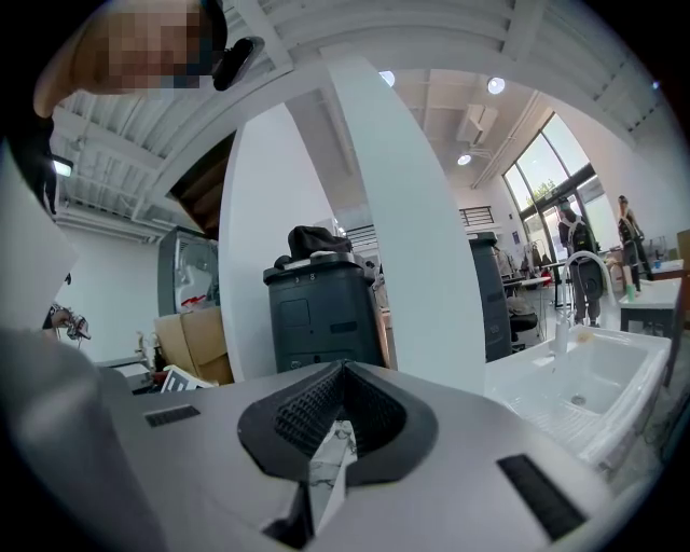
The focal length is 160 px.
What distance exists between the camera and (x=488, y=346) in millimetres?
596

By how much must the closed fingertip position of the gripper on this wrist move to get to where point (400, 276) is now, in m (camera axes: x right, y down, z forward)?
(0.122, -0.059, 0.228)

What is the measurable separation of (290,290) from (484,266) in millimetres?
928

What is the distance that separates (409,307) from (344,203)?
6423 mm

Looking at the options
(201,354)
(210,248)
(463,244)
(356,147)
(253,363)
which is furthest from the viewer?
(210,248)

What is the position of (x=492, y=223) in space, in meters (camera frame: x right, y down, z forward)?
(5.456, -2.084, 4.704)

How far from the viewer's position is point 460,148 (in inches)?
151.26

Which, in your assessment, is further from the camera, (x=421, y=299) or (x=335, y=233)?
(x=335, y=233)

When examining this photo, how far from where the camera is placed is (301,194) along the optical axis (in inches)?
72.12

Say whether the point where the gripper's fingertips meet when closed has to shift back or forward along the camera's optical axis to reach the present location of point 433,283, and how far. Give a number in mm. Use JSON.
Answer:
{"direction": "forward", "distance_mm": 210}

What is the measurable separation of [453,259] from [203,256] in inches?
75.35

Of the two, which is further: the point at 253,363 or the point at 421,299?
the point at 253,363

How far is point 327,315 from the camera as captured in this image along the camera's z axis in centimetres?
69.4

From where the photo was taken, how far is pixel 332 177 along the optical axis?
16.885ft

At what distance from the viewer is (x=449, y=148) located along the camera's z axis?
3952mm

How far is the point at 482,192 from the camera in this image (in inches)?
184.41

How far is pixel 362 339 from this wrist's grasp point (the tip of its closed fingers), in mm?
607

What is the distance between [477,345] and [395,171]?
44.5cm

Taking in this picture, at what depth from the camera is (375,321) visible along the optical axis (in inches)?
29.06

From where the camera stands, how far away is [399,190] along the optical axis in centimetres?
34.7

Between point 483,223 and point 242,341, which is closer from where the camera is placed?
point 242,341

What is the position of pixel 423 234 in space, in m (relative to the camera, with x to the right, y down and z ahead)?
(0.168, -0.098, 0.329)

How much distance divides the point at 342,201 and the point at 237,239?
5.836m

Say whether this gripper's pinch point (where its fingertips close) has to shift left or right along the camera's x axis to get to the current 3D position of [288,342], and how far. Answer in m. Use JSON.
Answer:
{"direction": "left", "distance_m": 0.267}

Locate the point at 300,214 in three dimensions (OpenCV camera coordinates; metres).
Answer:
(-0.518, -0.742, 1.738)

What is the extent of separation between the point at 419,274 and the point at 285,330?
65.7cm

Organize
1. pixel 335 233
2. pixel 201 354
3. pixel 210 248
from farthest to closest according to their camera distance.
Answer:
1. pixel 335 233
2. pixel 210 248
3. pixel 201 354
